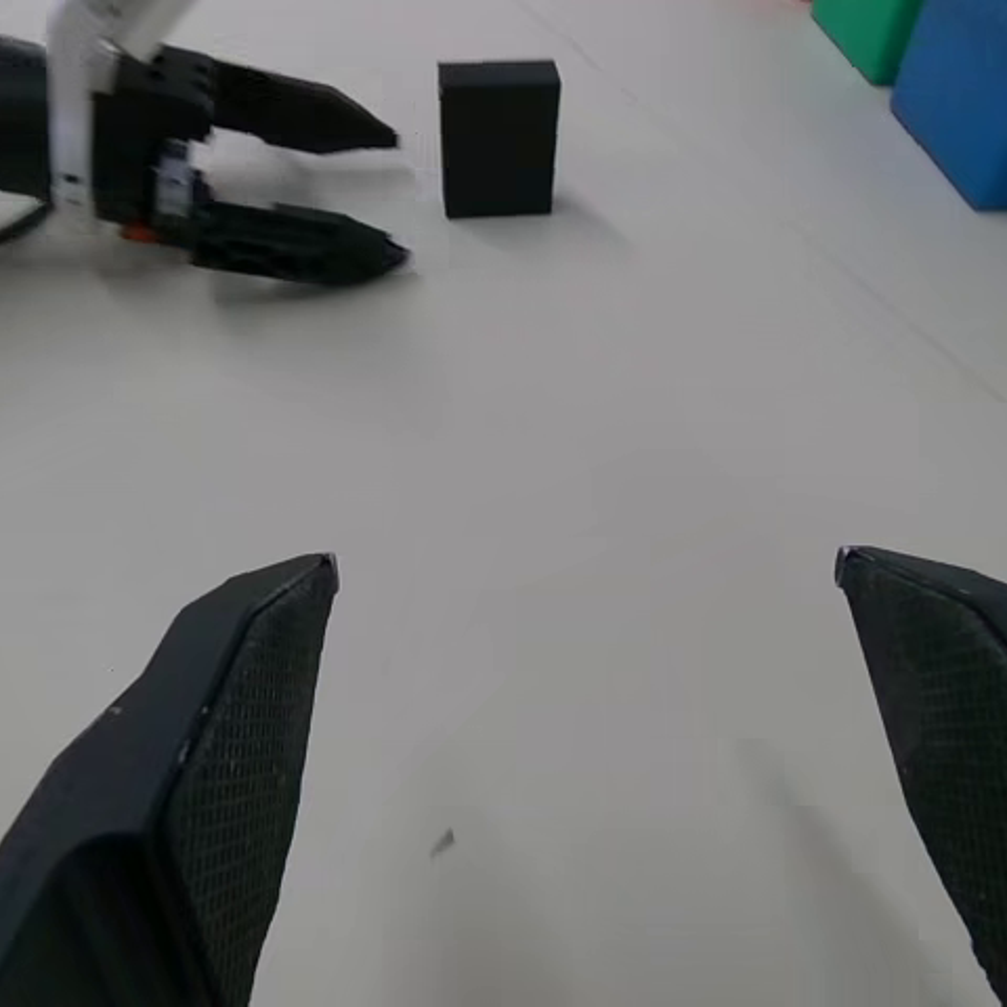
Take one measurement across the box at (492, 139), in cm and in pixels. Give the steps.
Real size ≈ 4.6 cm
Edge pixels: (442, 141), (557, 137)
Apparent size = sqrt((557 - 442)^2 + (141 - 137)^2) = 115 px
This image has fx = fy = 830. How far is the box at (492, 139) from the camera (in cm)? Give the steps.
Depth = focal length * real size / apparent size = 830 * 4.6 / 115 = 33.2 cm
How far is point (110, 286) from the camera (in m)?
0.315
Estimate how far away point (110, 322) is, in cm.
30.1
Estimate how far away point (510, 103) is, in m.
0.317
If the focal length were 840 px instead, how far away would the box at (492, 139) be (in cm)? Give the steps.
Depth = focal length * real size / apparent size = 840 * 4.6 / 115 = 33.6 cm
